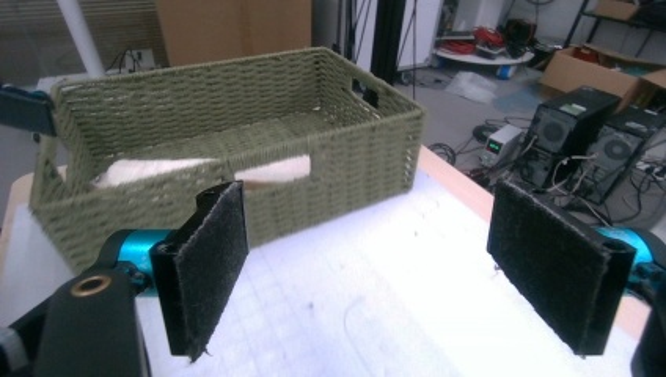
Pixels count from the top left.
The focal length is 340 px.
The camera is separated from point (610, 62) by 222.0 centimetres.
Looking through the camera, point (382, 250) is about 38.6 centimetres away.
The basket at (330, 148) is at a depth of 36.0 centimetres.
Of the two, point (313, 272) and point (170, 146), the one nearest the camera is point (313, 272).
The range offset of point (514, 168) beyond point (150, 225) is 130.7 centimetres.
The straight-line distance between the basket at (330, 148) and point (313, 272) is 13.2 centimetres.
